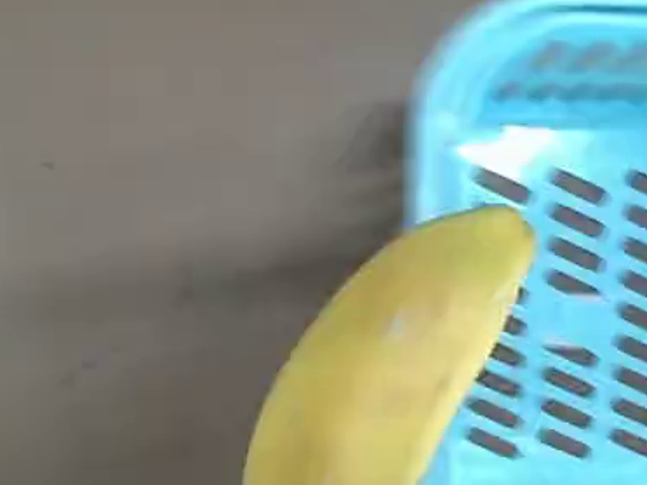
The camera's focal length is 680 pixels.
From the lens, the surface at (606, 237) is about 0.353 m away.
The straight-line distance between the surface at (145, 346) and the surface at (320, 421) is 0.275 m.
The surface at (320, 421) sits 0.123 m from the camera.
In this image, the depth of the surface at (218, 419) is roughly 0.379 m.
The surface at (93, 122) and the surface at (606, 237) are 0.280 m apart.
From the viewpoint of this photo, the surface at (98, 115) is 0.370 m away.
